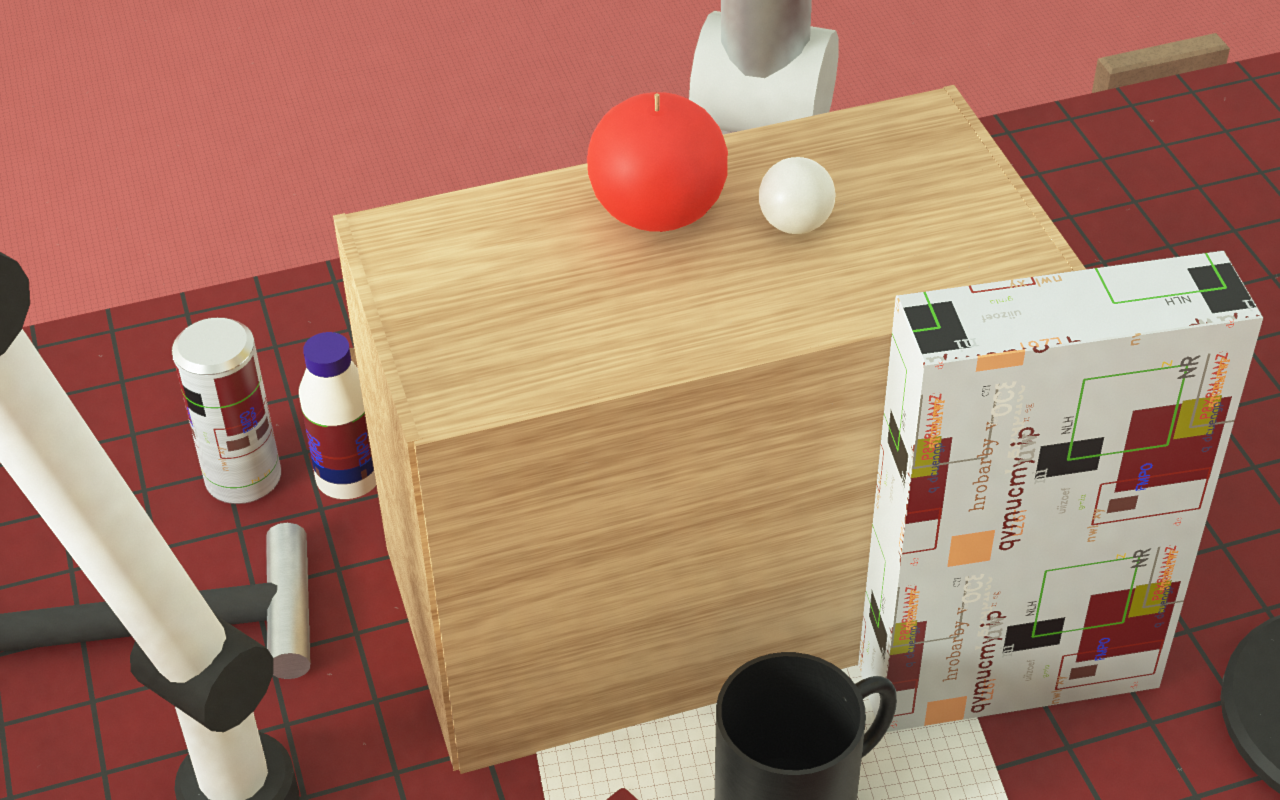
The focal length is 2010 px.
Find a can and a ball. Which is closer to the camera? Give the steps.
Can: at (227, 409), depth ≈ 132.2 cm
Ball: at (797, 195), depth ≈ 110.5 cm
Depths: 110.5 < 132.2
Closer: ball
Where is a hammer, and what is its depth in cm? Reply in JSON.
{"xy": [227, 602], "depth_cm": 130.0}
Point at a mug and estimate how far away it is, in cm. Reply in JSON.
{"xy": [795, 729], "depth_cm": 120.9}
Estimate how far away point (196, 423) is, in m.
1.338
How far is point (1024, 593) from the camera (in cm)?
117.2
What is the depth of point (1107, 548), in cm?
115.6
